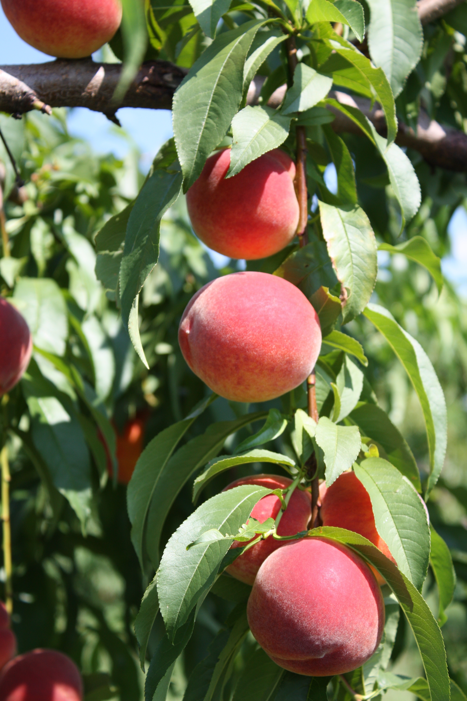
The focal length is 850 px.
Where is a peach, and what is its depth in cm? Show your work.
Position in the image: (250, 336)
Endpoints: (180, 326), (320, 346)
Size in the image = √((320 − 180)² + (346 − 326)²) = 141 px
Actual size ≈ 6.7 cm
Distance from the camera = focal length × actual size / size in the image = 850 × 6.7 / 141 = 40.4 cm
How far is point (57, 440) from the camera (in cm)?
59.7
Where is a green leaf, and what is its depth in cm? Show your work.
Position in the image: (145, 239)
Endpoints: (138, 355), (166, 144)
Size in the image = √((166 − 138)² + (355 − 144)²) = 213 px
Actual size ≈ 10.4 cm
Distance from the camera = focal length × actual size / size in the image = 850 × 10.4 / 213 = 41.5 cm
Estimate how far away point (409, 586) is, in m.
0.374
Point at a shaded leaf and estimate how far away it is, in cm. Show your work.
Position in the image: (420, 385)
Endpoints: (382, 307), (437, 481)
Size in the image = √((437 − 382)² + (481 − 307)²) = 182 px
Actual size ≈ 10.2 cm
Distance from the camera = focal length × actual size / size in the image = 850 × 10.2 / 182 = 47.6 cm
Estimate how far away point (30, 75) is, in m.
0.504
